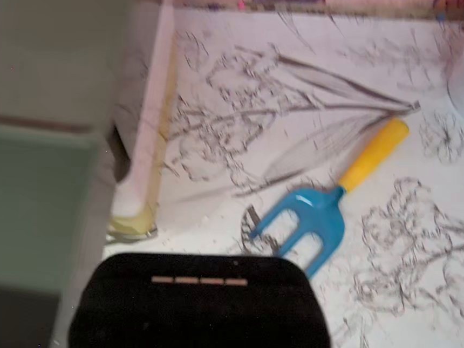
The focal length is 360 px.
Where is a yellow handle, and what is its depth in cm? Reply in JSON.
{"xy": [394, 131], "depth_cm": 39.5}
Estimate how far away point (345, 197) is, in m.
0.393
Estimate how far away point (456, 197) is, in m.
0.394
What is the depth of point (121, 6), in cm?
20.7
